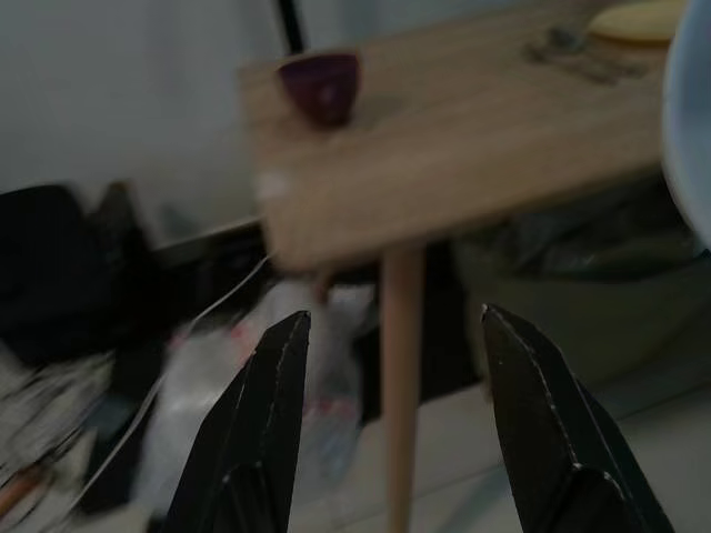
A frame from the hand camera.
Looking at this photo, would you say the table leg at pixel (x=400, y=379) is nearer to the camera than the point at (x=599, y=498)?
No
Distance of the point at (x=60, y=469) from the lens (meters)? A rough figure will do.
~0.99 meters
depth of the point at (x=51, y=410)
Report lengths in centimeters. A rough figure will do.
~113 centimeters
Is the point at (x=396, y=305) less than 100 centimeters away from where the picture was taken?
Yes
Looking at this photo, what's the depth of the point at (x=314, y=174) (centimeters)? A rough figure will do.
~41 centimeters
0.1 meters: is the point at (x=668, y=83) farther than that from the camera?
Yes
